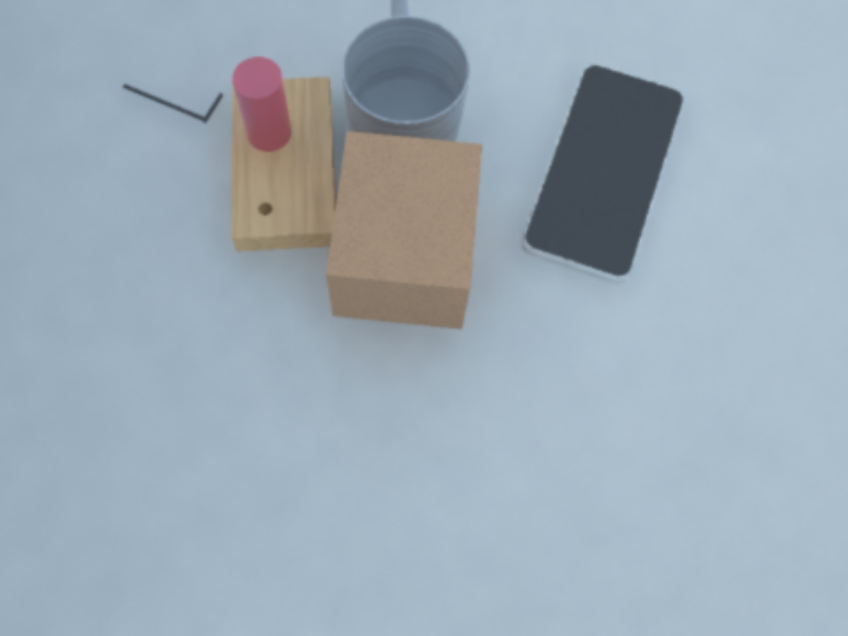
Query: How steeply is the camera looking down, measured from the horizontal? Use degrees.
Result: 69
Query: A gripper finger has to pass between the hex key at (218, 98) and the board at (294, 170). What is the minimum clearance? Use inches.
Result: 0.3
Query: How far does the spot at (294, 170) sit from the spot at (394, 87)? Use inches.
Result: 3.8
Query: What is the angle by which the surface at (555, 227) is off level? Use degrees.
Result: 0
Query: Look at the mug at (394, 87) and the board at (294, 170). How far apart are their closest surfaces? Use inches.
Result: 0.4
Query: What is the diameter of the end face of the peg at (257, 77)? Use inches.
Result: 1.1
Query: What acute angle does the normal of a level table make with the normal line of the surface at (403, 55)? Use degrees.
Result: 87
